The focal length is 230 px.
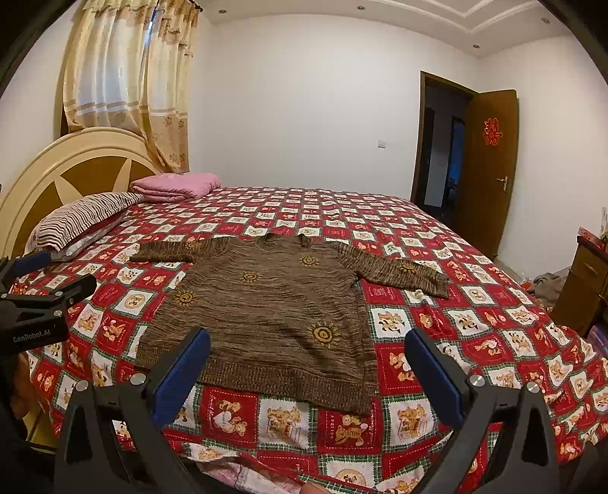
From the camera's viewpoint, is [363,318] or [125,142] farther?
[125,142]

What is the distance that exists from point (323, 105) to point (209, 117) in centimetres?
116.2

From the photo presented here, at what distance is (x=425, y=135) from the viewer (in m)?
3.291

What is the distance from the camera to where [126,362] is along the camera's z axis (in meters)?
0.274

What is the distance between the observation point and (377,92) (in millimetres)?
1904

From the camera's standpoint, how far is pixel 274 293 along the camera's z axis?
17.78 inches

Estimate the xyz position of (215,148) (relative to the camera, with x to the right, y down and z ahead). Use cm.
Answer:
(-91.3, -114.6, 203.6)

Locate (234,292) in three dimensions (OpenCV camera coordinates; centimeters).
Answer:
(-14.3, 6.3, 45.3)

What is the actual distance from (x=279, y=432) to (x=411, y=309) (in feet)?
1.074

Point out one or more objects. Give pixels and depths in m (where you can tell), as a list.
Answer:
- open door (490,167): 1.798 m
- wooden dresser (588,281)
- sweater (274,315): 0.394 m

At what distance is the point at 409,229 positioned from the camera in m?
0.886

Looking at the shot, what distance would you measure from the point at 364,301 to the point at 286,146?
2.108 m

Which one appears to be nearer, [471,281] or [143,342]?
[143,342]

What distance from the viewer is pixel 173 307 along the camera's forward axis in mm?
387

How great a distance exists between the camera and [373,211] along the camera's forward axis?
110.1cm

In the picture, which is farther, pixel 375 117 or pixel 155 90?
pixel 375 117

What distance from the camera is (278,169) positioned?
222.2 cm

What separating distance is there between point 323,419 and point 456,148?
484.3 cm
